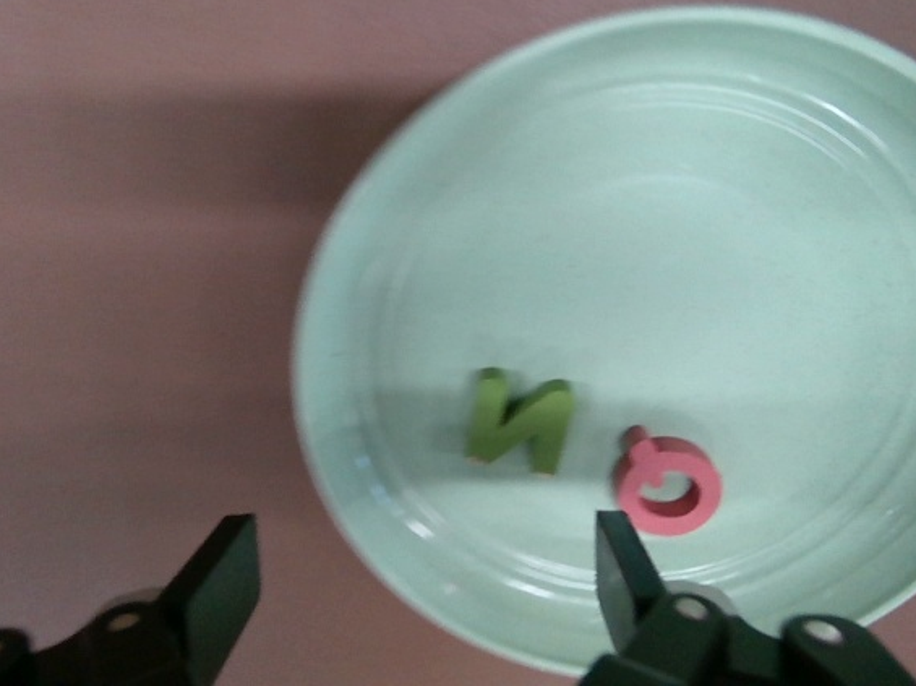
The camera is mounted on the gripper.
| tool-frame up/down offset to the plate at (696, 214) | 81 millimetres up |
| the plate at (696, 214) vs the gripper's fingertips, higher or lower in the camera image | higher |
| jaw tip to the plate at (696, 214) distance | 111 millimetres |
